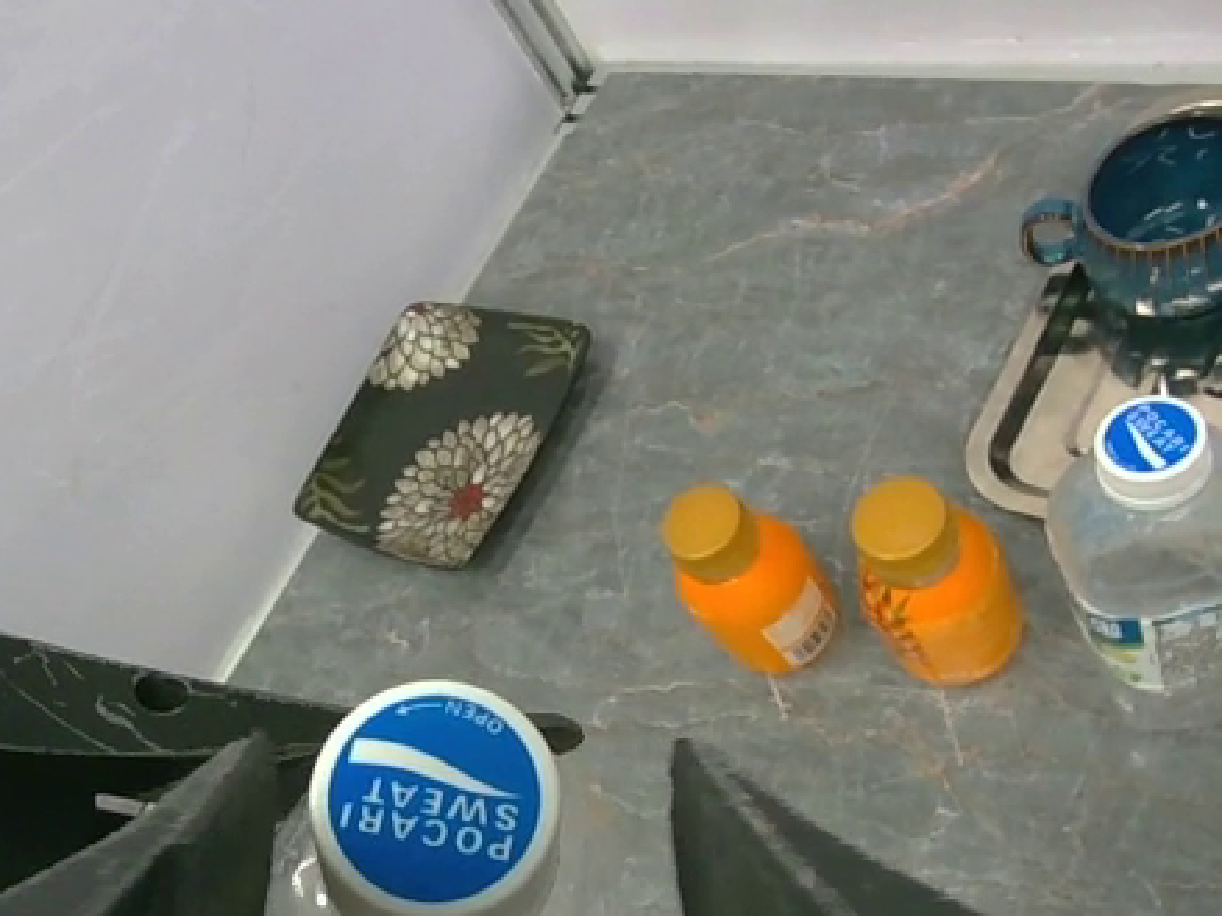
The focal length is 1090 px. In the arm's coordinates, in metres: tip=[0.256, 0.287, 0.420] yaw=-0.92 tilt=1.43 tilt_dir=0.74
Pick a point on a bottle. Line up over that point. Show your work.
Bottle: pixel (1170, 541)
Spot straight below the gripper: (473, 763)
Offset right in the picture ~ 0.109 m
Offset up in the picture ~ 0.133 m
Picture right, in the arm's axes = (cos(yaw), sin(yaw)) = (cos(-0.92), sin(-0.92)) = (0.606, -0.796)
Picture up, in the arm's axes = (-sin(yaw), cos(yaw)) = (0.796, 0.606)
Move = offset right * picture right + offset up * picture up = 0.109 * (0.606, -0.796) + 0.133 * (0.796, 0.606) = (0.172, -0.006) m
Goal = tip + move = (0.256, 0.287) + (0.172, -0.006) = (0.428, 0.281) m
Length of the move = sqrt(0.172**2 + (-0.006)**2) = 0.172 m
Lined up already (within 0.02 m)? 0.172 >= 0.02, so no
